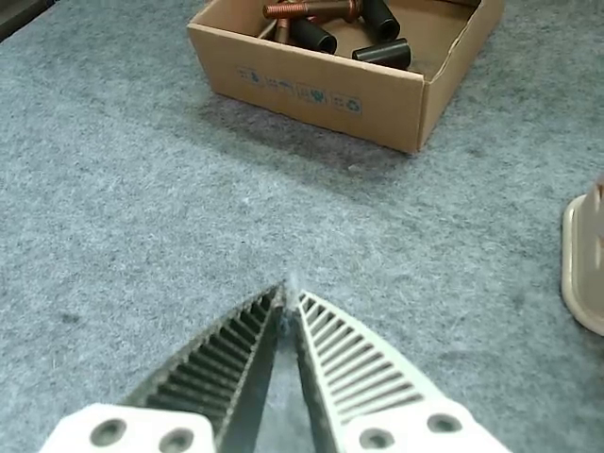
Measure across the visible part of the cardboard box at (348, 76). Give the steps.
Actual size ≈ 16.1 cm
Edges: (207, 76), (463, 76)
Size in the image = 463 - 207 = 256 px
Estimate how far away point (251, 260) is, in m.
0.218
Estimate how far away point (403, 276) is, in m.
0.201
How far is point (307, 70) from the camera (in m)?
0.230
